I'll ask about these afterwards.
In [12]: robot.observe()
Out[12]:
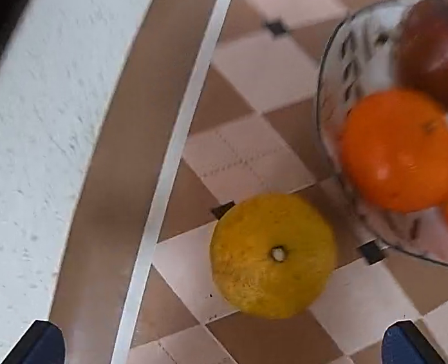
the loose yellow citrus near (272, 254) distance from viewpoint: 15.0 centimetres
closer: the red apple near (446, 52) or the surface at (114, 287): the red apple near (446, 52)
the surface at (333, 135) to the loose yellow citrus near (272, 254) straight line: 7.6 centimetres
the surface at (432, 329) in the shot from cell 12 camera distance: 20.2 centimetres
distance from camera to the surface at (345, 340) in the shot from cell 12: 20.0 centimetres
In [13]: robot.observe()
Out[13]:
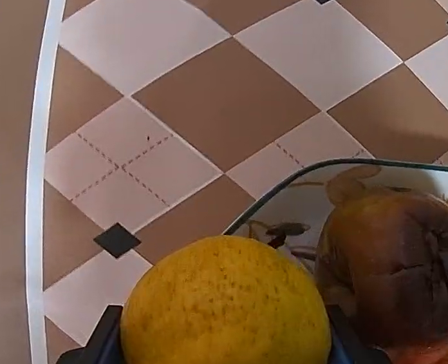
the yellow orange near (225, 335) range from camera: 8.1 centimetres
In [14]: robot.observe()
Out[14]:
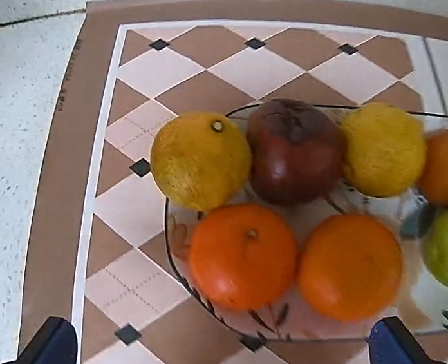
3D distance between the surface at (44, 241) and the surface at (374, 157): 23.3 centimetres
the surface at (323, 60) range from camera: 32.2 centimetres
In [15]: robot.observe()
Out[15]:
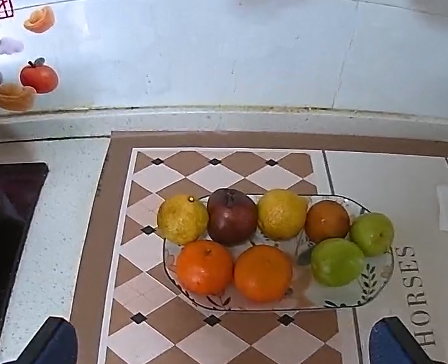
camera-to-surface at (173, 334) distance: 41.0 centimetres
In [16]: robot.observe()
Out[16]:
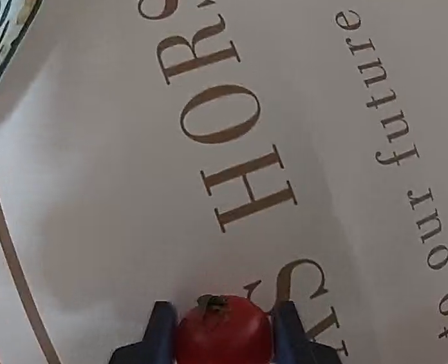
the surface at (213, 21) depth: 13.9 centimetres
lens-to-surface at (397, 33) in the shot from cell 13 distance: 17.1 centimetres
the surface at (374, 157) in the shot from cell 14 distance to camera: 22.3 centimetres
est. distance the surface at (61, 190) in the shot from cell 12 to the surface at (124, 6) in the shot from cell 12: 12.3 centimetres
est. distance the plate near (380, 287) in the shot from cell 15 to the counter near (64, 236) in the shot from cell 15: 40.0 centimetres
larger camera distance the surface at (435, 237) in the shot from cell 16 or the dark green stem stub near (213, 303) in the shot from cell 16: the surface at (435, 237) in the shot from cell 16
